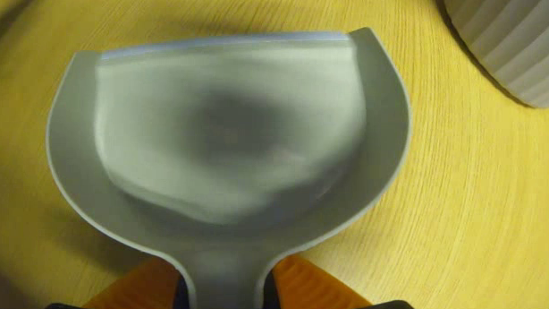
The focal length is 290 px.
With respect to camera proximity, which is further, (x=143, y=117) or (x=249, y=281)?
(x=143, y=117)

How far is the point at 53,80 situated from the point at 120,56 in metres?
0.08

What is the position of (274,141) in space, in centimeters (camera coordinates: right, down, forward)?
(0.0, -0.9, 16.5)

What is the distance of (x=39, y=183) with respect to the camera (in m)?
0.15

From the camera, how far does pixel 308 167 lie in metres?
0.16

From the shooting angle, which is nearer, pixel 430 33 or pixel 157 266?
pixel 157 266

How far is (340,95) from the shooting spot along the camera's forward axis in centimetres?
17.0

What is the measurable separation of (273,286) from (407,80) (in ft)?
0.56

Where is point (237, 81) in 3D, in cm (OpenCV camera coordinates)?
(-2.2, -5.0, 16.9)

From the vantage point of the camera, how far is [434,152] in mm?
169

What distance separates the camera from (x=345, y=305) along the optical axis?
0.09 meters

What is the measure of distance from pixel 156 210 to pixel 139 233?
0.084 feet

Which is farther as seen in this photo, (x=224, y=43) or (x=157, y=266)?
(x=224, y=43)

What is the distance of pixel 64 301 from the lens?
0.429ft

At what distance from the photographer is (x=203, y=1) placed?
20.1 cm

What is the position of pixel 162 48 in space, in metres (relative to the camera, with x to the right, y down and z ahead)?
(-0.072, -0.078, 0.165)

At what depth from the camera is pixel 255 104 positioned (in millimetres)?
168

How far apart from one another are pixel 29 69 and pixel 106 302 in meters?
0.24

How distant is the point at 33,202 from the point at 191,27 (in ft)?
0.64

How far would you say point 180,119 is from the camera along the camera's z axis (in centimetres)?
16.4

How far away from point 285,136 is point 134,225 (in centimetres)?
10.1
